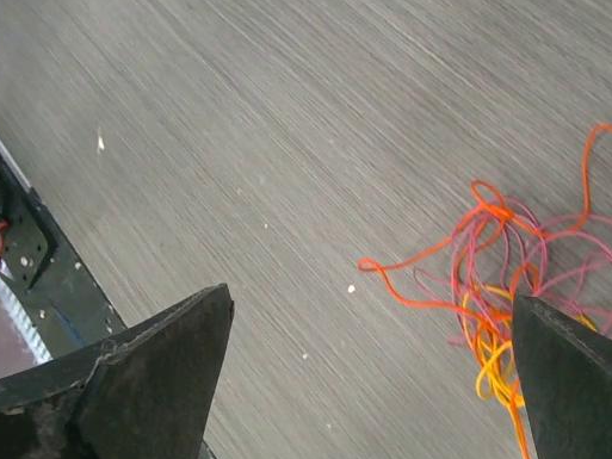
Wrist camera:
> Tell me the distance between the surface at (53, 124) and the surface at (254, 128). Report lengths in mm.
249
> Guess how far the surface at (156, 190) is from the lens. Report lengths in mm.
441
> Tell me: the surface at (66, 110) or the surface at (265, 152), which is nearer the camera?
surface at (265, 152)
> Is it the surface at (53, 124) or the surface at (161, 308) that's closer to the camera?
surface at (161, 308)
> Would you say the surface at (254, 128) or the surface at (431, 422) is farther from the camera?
surface at (254, 128)
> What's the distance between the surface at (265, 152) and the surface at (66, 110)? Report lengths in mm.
242
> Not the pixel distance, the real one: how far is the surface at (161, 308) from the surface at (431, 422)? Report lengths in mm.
245
